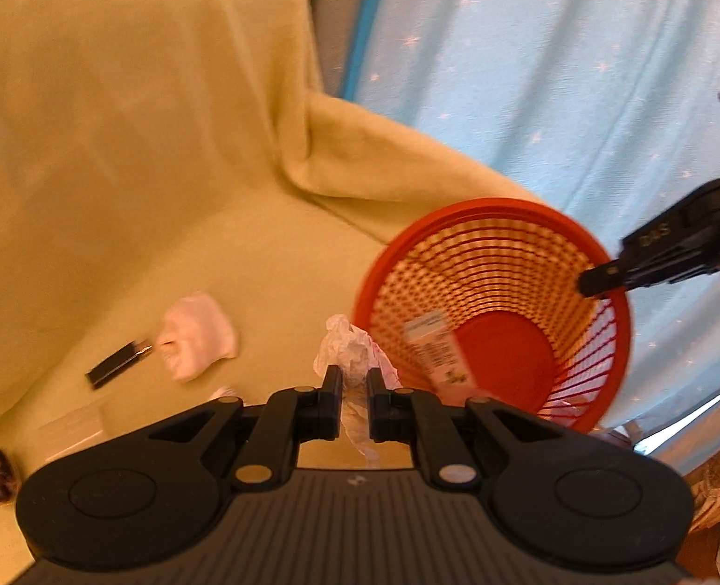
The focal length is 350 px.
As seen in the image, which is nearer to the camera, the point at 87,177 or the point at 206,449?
the point at 206,449

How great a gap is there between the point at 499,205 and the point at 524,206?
0.064 ft

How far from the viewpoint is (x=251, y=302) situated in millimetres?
391

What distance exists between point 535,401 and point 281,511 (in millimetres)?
342

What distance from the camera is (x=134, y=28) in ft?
0.61

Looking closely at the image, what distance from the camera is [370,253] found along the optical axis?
0.50 meters

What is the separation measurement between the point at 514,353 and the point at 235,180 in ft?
1.34

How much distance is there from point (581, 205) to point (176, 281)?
24.54 inches

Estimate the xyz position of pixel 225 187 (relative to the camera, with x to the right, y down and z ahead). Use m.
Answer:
(-0.179, -0.140, 0.432)

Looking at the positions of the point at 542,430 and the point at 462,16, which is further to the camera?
the point at 462,16

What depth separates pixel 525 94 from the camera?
423 mm

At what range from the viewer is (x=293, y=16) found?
345 millimetres

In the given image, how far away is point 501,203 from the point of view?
247 mm

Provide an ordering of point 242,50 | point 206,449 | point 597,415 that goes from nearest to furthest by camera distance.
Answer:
1. point 206,449
2. point 597,415
3. point 242,50

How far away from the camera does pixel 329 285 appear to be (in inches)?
17.33

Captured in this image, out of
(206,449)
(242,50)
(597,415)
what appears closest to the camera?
(206,449)

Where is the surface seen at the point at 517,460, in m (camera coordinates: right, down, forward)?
(0.032, 0.034, 0.061)

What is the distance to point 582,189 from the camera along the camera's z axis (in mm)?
480

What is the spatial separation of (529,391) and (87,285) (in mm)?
470

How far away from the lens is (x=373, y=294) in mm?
268

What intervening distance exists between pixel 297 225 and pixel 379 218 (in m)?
0.12

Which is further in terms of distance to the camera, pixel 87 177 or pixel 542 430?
pixel 87 177

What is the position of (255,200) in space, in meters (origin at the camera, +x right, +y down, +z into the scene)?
(-0.154, -0.135, 0.491)
